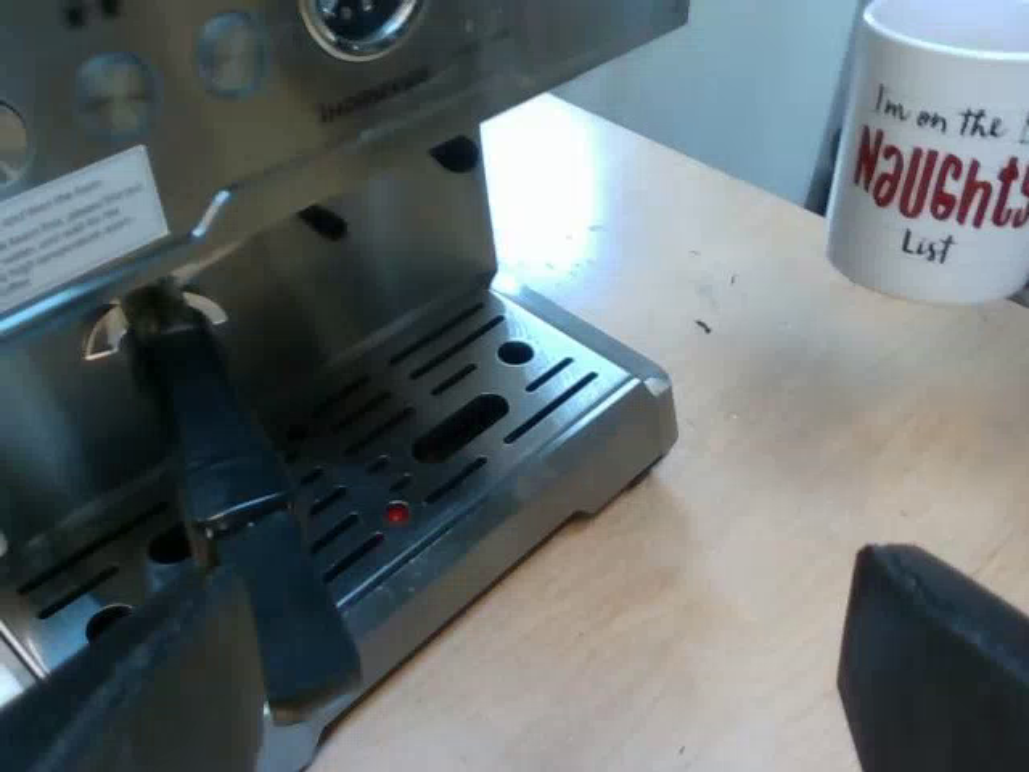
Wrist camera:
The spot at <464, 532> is 5 centimeters above the tabletop.
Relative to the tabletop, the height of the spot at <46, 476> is 9 centimeters.
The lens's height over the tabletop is 37 centimeters.
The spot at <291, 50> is 27 centimeters above the tabletop.
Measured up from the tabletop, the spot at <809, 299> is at 0 centimeters.
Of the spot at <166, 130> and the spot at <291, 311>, the spot at <166, 130> is higher.
